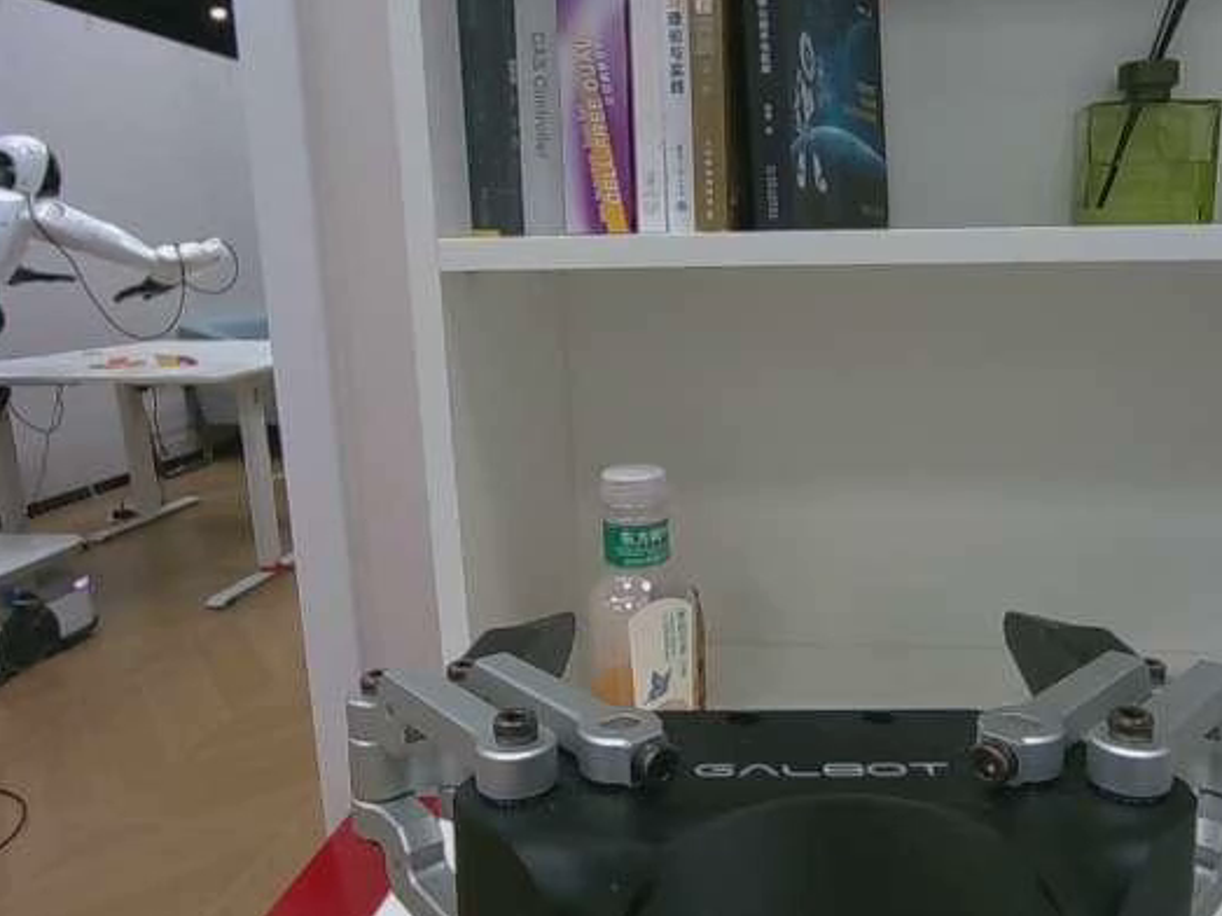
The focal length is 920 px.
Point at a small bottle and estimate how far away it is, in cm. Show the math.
Pixel: (1157, 178)
Opposite edges: (1080, 138), (1217, 146)
Span in the image = √((1217 − 1080)² + (146 − 138)²) = 137 px
Real span ≈ 9.5 cm
Distance from the camera = focal length × real span ÷ span in the image = 920 × 9.5 ÷ 137 = 63.8 cm
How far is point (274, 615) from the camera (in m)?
2.825
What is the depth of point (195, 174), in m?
4.737
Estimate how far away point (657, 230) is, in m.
0.555
